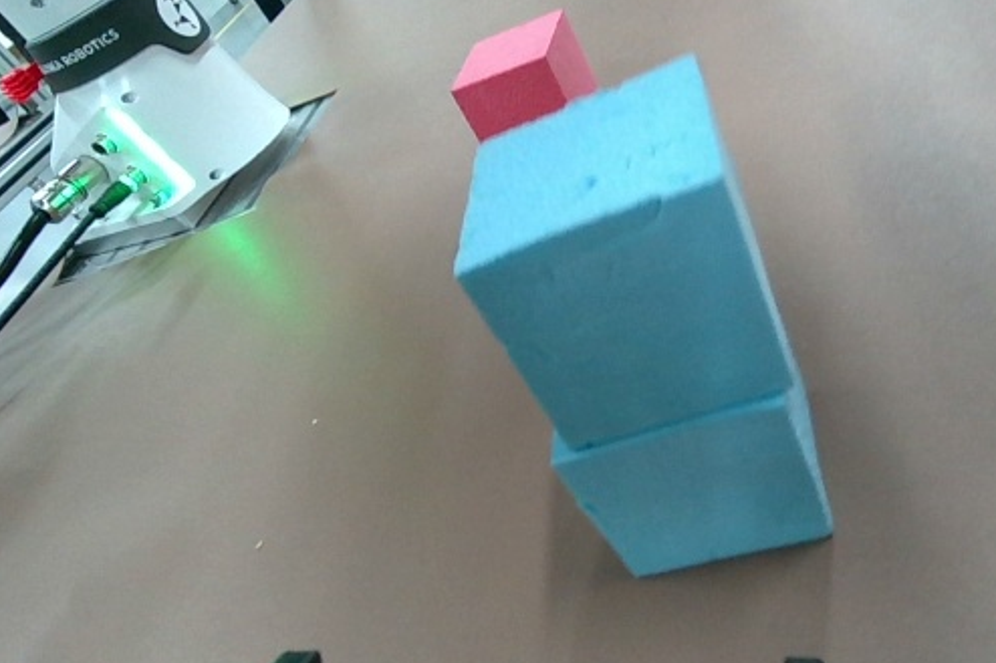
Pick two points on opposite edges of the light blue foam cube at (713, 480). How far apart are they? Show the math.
Real span: about 6.5 cm
Edges: (585, 509), (817, 458)
Span in pixels = sqrt((817 - 585)^2 + (509 - 458)^2) = 238 px
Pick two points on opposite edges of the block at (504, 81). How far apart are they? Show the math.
Real span: about 7.9 cm
Edges: (458, 102), (580, 48)
Span in pixels = sqrt((580 - 458)^2 + (102 - 48)^2) = 133 px
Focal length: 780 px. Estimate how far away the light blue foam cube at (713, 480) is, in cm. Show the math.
Depth = focal length * real span / span in pixels = 780 * 6.5 / 238 = 21.3 cm
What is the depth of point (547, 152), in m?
0.182
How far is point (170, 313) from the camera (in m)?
0.535
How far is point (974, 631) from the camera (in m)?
0.195
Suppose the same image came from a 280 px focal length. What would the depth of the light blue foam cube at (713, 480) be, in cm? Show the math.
Depth = focal length * real span / span in pixels = 280 * 6.5 / 238 = 7.6 cm
